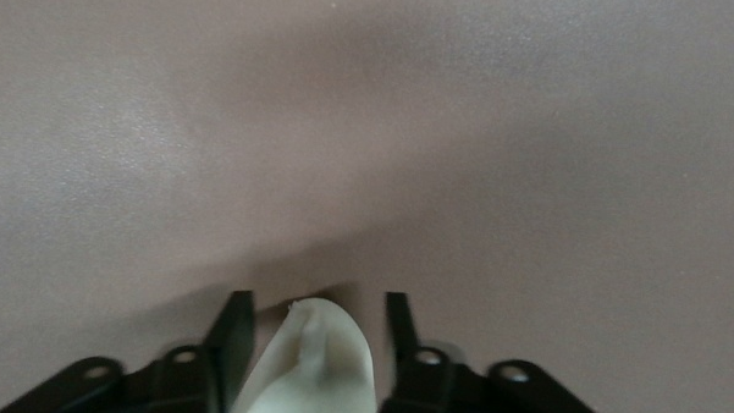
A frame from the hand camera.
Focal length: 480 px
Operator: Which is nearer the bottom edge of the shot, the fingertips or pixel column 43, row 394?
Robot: Pixel column 43, row 394.
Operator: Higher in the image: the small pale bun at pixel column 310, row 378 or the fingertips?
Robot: The fingertips.
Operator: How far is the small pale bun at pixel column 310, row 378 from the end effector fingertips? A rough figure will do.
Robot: Roughly 0.02m.
